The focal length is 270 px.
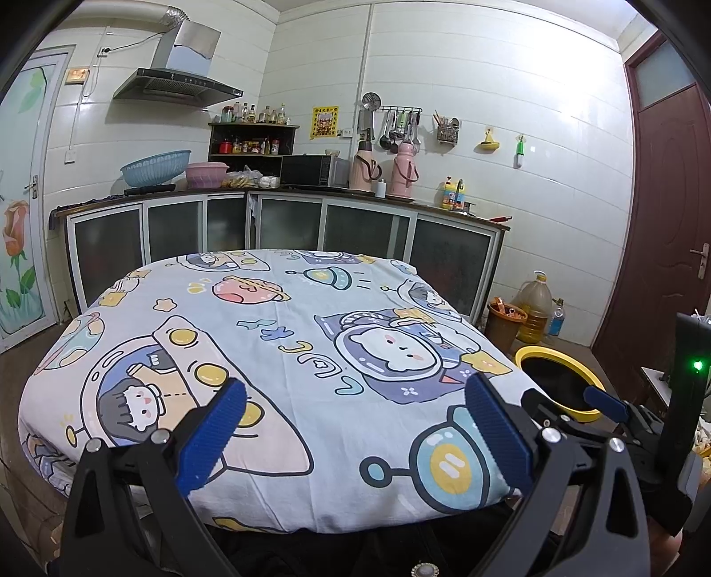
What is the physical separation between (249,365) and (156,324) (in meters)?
0.205

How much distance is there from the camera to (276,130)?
7.063 ft

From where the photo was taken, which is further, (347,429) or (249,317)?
(249,317)

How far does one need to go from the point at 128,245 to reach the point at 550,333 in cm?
289.9

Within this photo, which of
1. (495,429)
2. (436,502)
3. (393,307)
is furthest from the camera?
(393,307)

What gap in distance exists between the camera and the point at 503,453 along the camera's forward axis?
7.3cm

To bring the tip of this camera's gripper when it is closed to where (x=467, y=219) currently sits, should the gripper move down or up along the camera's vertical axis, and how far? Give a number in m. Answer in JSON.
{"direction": "up", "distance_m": 0.484}

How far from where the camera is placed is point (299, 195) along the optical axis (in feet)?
5.592

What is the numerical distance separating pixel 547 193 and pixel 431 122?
1.018 m

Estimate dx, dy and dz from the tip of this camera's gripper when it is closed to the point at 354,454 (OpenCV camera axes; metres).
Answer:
(-0.001, 0.111, 0.103)

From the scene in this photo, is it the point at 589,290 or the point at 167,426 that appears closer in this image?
the point at 167,426

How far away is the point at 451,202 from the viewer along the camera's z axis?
1768mm

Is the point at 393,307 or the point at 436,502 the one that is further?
the point at 393,307

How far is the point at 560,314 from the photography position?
1607 millimetres

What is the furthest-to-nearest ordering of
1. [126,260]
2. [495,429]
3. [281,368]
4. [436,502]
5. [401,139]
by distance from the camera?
1. [401,139]
2. [126,260]
3. [281,368]
4. [436,502]
5. [495,429]

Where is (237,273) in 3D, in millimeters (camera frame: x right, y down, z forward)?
(-302, -73, 648)

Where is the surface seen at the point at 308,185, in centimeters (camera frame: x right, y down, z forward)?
(-35.4, -87.1, 188.5)

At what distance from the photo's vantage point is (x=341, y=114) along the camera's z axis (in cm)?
192.0

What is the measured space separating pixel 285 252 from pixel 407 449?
0.746m

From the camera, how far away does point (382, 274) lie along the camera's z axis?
2.597ft

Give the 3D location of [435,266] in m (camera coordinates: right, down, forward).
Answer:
(0.460, -0.204, 1.529)

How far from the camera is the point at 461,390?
0.344m

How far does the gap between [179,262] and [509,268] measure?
2.037m

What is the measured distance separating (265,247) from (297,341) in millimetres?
1723

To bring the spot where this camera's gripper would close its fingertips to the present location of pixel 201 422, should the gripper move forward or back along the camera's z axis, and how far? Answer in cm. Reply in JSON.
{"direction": "back", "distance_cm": 5.6}

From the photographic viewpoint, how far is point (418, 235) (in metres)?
1.502

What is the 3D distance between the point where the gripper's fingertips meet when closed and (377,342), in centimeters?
32.6
